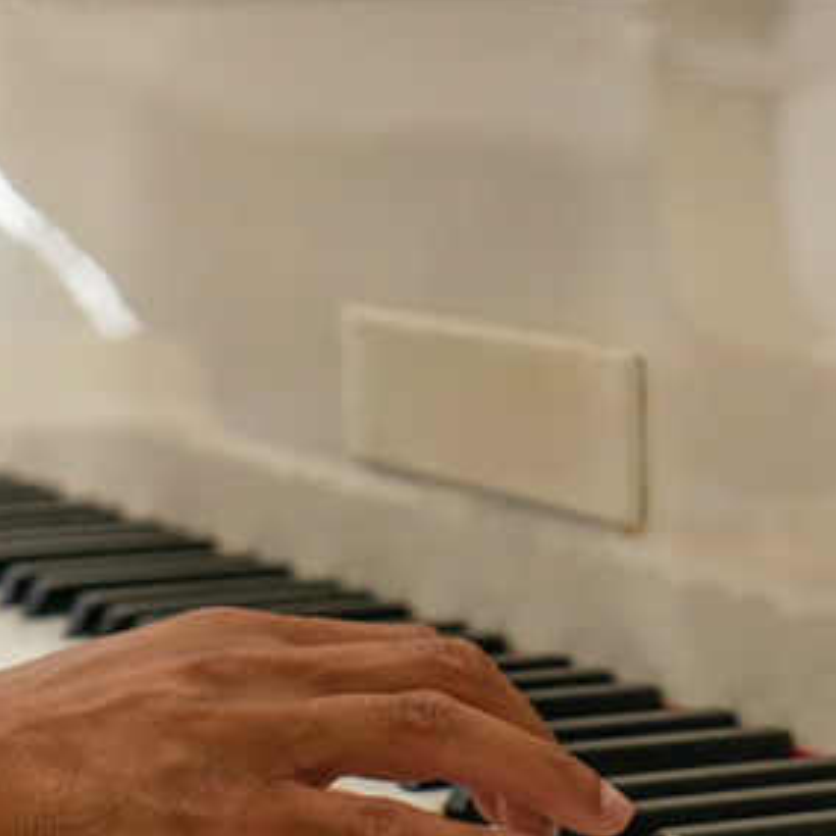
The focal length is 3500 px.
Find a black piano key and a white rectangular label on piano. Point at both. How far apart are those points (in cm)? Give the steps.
Black piano key: at (198, 599), depth ≈ 105.2 cm
White rectangular label on piano: at (498, 410), depth ≈ 99.2 cm
Difference in the image plane ≈ 10.0 cm
Depth difference = 105.2 - 99.2 = 6.0 cm
Distance = sqrt(difference in the image plane^2 + depth difference^2) = sqrt(10.0^2 + 6.0^2) = 11.7 cm
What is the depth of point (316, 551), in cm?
110.5
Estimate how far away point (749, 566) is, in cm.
89.9
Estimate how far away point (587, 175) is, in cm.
95.0
